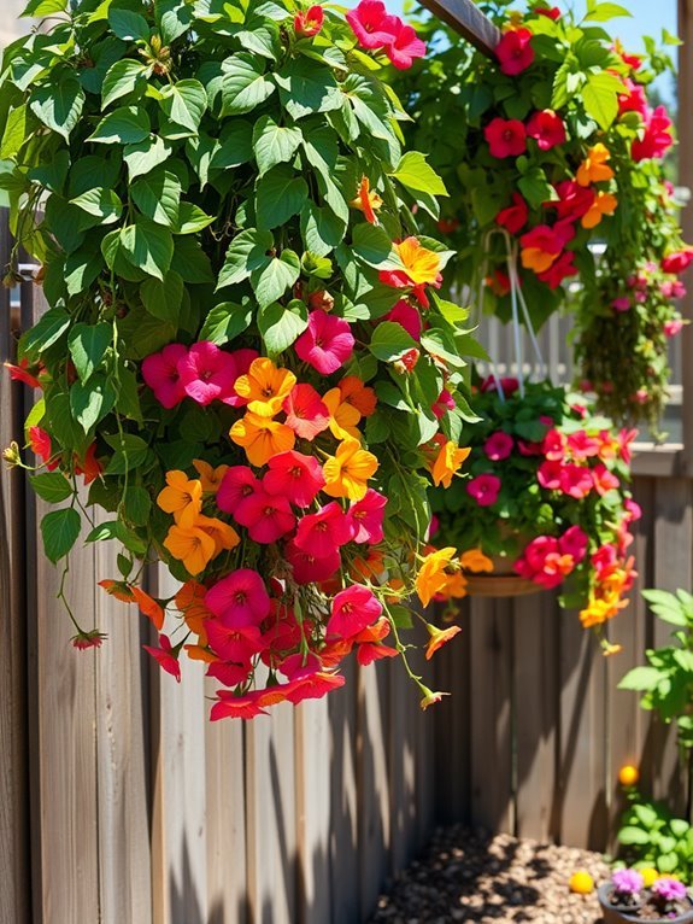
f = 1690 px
> Judging by the image, how wide do you think the green leaf at (x=307, y=88) is?
0.06 m.
> How long is the pink flower at (x=165, y=374) please?
0.07 m.
> Width across the orange flower at (x=262, y=437), please.
0.07 m.
> What's the actual width across the hanging flower basket at (x=541, y=501)?
0.47 m.
> Guess how far the hanging flower basket at (x=541, y=501) is from the lens.
3.05 m.
